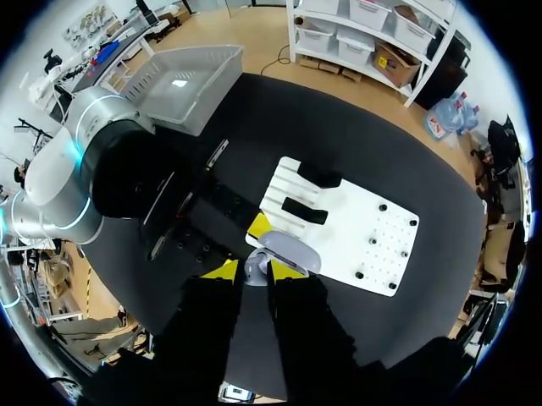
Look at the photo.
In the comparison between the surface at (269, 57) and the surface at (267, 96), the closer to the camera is the surface at (267, 96).
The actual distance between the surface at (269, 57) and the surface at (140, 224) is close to 177.1 cm.
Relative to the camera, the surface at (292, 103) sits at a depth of 33.1 cm.
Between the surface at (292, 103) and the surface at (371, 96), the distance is 134.4 cm.
